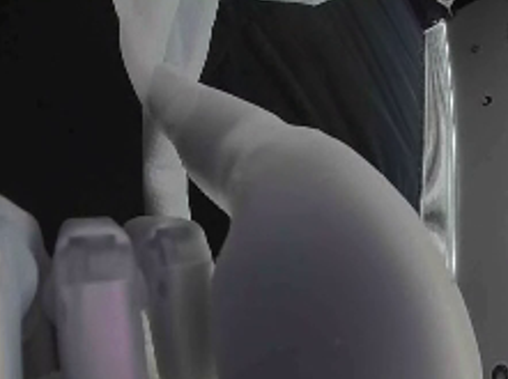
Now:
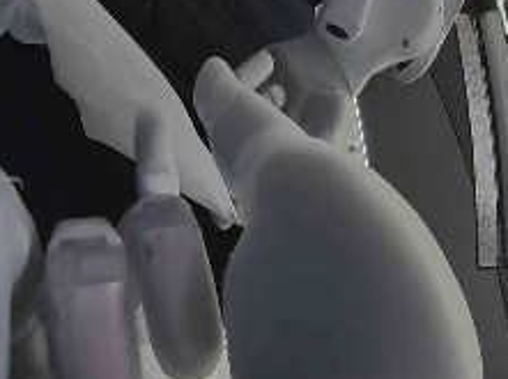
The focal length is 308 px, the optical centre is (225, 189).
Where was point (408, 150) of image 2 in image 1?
[499, 197]
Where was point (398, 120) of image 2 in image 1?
[494, 164]
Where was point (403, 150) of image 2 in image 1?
[494, 196]
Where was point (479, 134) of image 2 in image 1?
out of view
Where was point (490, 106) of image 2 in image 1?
out of view
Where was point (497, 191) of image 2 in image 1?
out of view
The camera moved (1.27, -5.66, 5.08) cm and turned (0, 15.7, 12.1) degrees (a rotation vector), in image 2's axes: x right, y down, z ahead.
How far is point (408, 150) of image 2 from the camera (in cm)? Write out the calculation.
Same point in image 1: (499, 197)
Lens distortion: too large to triangulate
Depth ≈ 159.9 cm
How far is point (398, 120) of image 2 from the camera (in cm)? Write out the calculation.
Same point in image 1: (494, 164)
Lens distortion: too large to triangulate
Depth ≈ 171.2 cm
